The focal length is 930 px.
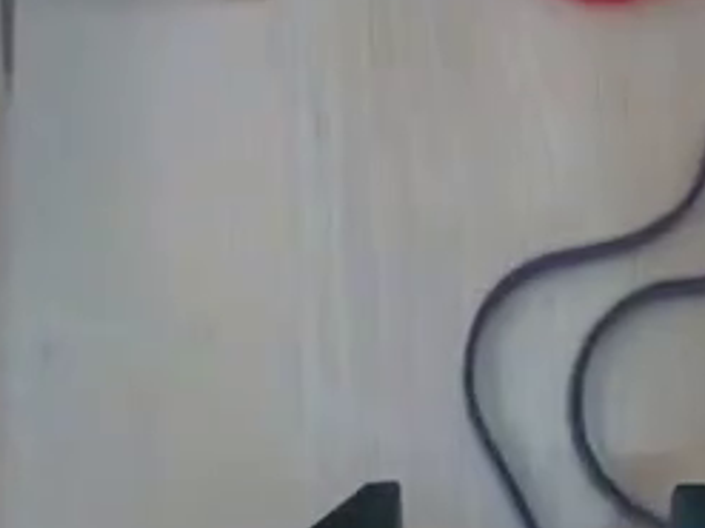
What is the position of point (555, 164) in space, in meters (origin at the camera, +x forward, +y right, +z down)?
(0.146, 0.032, -0.016)

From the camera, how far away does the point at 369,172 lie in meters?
0.148

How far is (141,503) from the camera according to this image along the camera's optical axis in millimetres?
134

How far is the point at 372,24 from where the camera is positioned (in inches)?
6.18

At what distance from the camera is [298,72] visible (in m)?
0.155

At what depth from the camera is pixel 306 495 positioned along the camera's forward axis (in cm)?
13.2

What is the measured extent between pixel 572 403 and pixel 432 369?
0.021 meters

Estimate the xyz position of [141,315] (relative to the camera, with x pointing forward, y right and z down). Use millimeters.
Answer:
(144, -31, 8)

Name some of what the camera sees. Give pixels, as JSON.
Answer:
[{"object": "thin dark band", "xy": [677, 286]}]

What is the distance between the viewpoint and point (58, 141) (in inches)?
6.08

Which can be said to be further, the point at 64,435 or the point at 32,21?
the point at 32,21

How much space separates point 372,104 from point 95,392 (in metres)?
0.062

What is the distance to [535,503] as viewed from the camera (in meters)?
0.129

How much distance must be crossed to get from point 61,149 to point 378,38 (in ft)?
0.175

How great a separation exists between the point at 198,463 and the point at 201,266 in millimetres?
30

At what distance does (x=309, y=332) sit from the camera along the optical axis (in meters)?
0.140

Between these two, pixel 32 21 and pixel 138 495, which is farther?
pixel 32 21
